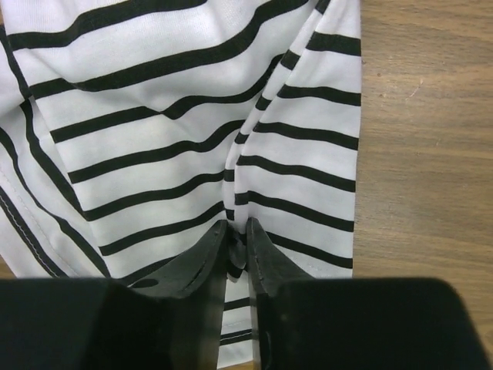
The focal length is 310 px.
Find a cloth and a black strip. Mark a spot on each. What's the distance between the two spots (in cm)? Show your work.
Cloth: pixel (158, 119), depth ≈ 12.2 cm
Black strip: pixel (348, 185), depth ≈ 13.6 cm
Gap in the image plane ≈ 8.5 cm
Depth gap = 13.6 - 12.2 = 1.4 cm
Total distance = sqrt(gap in the image plane^2 + depth gap^2) = sqrt(8.5^2 + 1.4^2) = 8.6 cm
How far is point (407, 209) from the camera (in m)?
0.14
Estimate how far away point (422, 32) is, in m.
0.12
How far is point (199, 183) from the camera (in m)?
0.14
